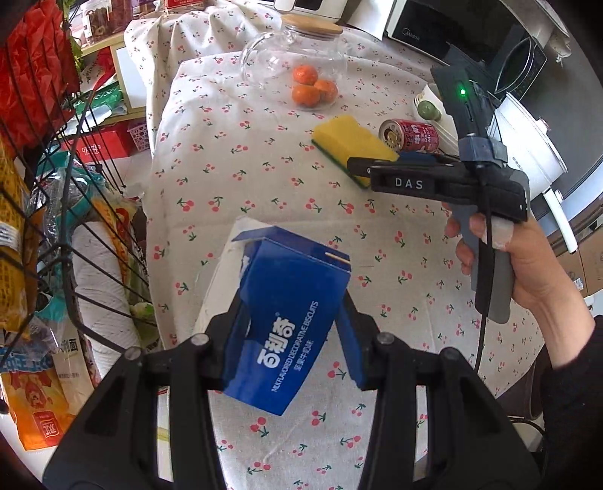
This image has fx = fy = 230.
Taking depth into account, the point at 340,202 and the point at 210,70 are 12.4 in apart.
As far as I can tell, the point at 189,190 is 7.9 in from the camera.
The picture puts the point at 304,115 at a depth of 11.1 in.
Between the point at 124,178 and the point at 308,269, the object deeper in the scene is the point at 124,178.
